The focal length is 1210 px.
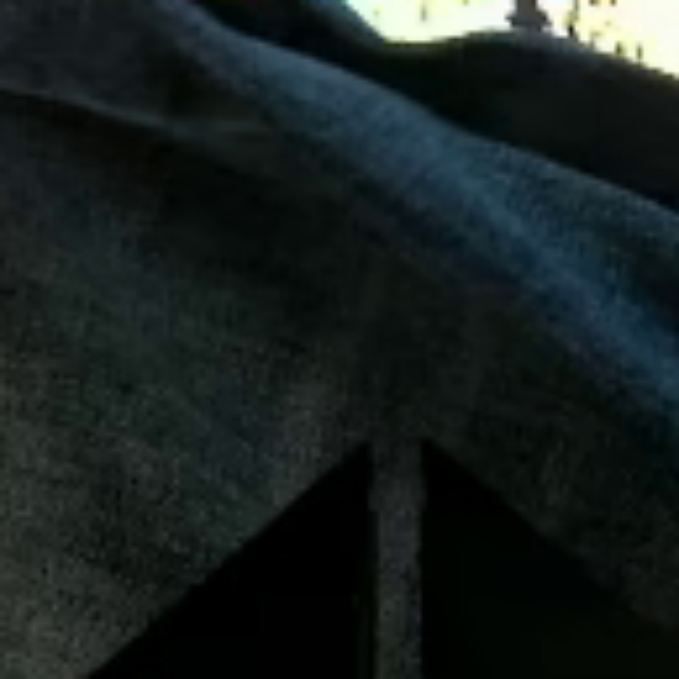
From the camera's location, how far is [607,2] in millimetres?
198

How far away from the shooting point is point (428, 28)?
0.204 meters

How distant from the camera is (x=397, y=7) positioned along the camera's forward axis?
0.204 meters

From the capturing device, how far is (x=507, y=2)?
0.658 ft

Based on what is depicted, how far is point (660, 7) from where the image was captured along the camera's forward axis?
0.645 feet
